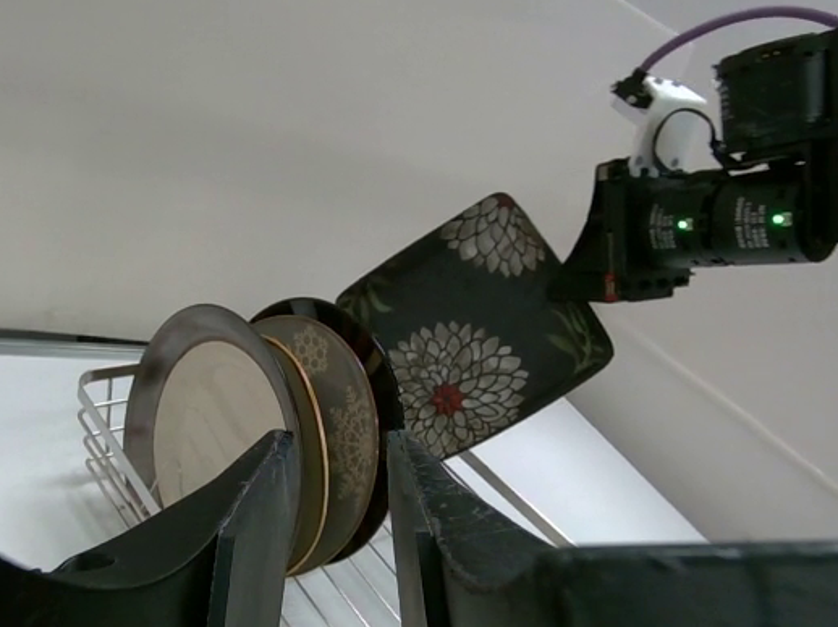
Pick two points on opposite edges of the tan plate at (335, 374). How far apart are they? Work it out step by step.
Physical size ≈ 17.4 cm
Edge pixels: (308, 319), (346, 545)
Apparent size = sqrt((346 - 308)^2 + (545 - 319)^2) = 229 px
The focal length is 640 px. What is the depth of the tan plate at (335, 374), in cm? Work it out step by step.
Depth = focal length * physical size / apparent size = 640 * 17.4 / 229 = 48.6 cm
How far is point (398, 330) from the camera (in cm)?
57.4
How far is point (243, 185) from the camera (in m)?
0.714
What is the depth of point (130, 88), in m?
0.610
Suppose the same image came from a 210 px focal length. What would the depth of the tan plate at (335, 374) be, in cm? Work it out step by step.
Depth = focal length * physical size / apparent size = 210 * 17.4 / 229 = 16.0 cm
